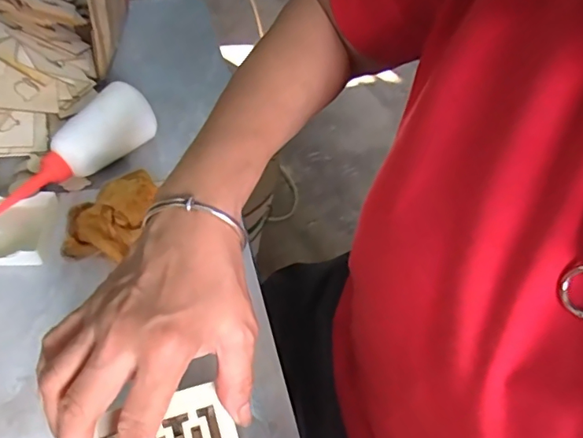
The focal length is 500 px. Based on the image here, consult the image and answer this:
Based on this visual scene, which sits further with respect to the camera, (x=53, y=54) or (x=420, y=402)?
(x=53, y=54)

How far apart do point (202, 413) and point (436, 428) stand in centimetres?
12.5

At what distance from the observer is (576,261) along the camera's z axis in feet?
0.655

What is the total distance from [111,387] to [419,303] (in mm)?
151

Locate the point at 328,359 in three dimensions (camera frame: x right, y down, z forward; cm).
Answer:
(2.9, 11.4, 41.0)

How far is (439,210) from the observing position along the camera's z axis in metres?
0.234

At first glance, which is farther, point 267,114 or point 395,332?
point 267,114

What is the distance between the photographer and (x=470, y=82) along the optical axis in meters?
0.234

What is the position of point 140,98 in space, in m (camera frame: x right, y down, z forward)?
(-0.151, -0.120, 0.495)

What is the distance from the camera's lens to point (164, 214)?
0.868 feet

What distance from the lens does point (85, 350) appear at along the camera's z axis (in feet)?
0.802

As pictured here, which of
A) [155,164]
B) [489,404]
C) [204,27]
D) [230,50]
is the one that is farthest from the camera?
[230,50]

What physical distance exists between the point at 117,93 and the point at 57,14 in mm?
155

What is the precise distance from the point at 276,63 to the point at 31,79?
33.1 centimetres

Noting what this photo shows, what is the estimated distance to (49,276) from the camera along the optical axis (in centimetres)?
41.3

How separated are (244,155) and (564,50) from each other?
157mm

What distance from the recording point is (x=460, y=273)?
0.223 metres

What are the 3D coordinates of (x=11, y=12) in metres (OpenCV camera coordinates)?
(-0.316, -0.232, 0.548)

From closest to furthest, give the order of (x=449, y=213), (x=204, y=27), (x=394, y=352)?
(x=449, y=213) → (x=394, y=352) → (x=204, y=27)

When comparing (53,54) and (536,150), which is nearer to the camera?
(536,150)

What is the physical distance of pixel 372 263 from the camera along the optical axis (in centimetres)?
27.3

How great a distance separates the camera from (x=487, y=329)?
0.696ft
